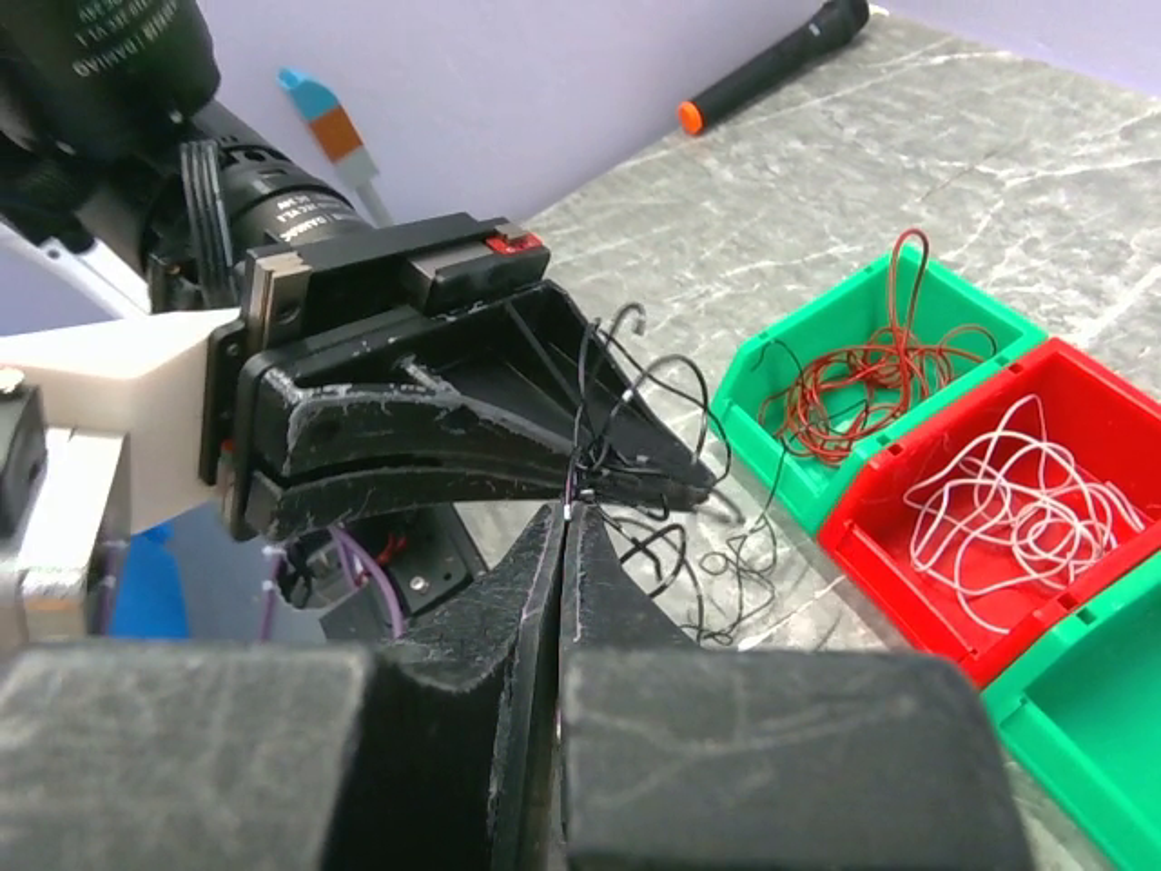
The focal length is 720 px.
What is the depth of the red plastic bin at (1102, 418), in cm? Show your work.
Actual size ≈ 12.1 cm
Edges: (942, 412), (1087, 601)
Apparent size = √((1087 − 942)² + (601 − 412)²) = 238 px
Distance = focal length × actual size / apparent size = 720 × 12.1 / 238 = 36.6 cm
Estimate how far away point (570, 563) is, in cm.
10.8
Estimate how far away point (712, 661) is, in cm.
3.4
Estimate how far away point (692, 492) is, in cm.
20.5
